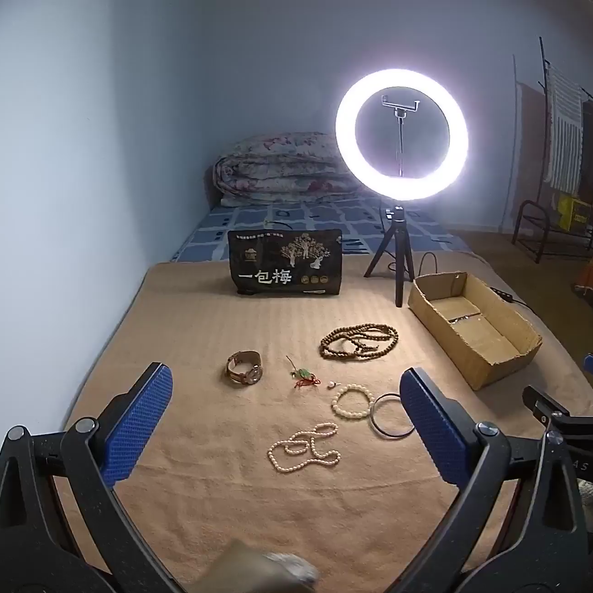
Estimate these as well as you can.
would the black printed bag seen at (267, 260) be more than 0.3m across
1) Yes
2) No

2

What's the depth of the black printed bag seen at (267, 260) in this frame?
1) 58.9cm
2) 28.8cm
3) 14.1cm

1

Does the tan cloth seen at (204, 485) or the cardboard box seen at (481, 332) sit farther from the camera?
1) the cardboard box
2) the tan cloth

1

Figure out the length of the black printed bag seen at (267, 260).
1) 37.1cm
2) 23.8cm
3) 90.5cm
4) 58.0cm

2

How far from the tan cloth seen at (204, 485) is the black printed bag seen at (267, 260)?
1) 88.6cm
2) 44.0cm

2

